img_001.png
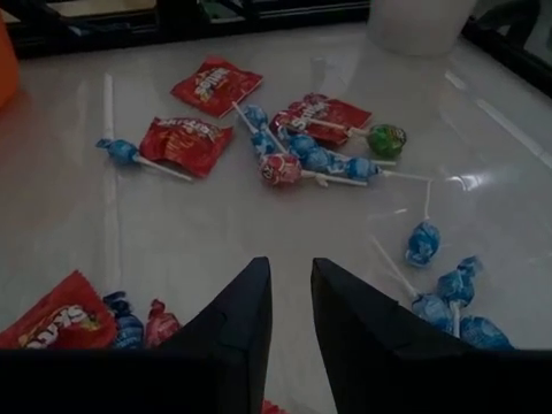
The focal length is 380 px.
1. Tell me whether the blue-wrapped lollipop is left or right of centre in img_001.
right
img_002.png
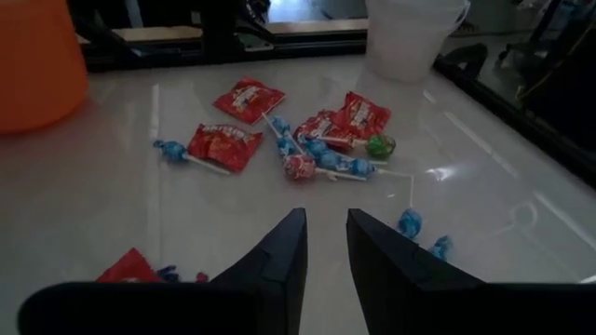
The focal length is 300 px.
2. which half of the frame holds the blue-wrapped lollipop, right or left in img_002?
left
